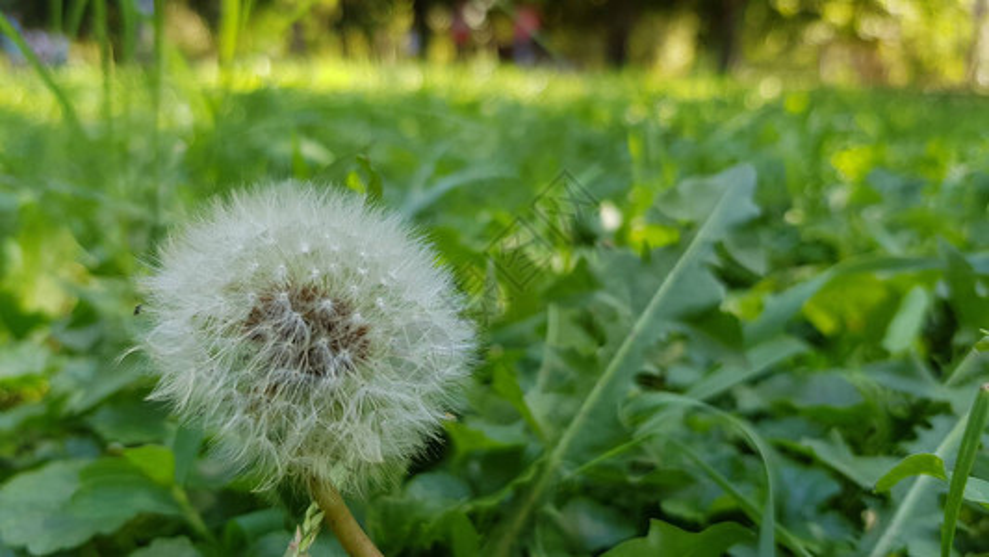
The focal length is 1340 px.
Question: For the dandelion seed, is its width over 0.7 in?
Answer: Yes

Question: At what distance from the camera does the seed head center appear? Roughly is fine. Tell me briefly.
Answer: The z-distance from the camera to the seed head center is 7 in.

